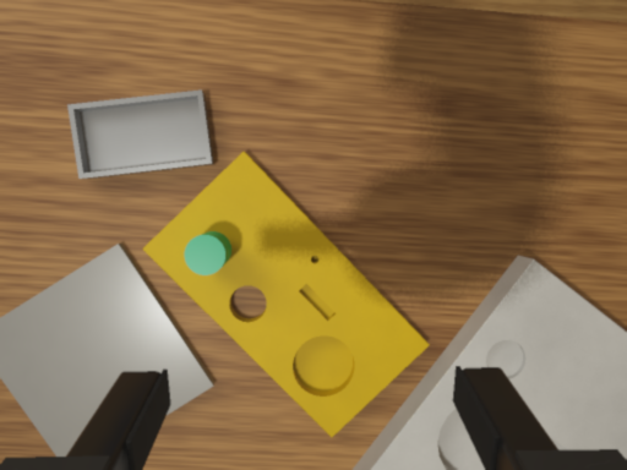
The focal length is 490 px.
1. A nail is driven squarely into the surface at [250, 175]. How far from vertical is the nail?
~0 degrees
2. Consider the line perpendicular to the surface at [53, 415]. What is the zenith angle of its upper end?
~0 degrees
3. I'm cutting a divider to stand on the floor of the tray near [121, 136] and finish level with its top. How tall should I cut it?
~0.8 cm
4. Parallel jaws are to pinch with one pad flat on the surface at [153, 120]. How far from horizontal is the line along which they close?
~90 degrees
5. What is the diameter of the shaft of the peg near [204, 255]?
~2.2 cm
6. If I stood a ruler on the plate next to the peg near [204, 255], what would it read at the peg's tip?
~2.8 cm
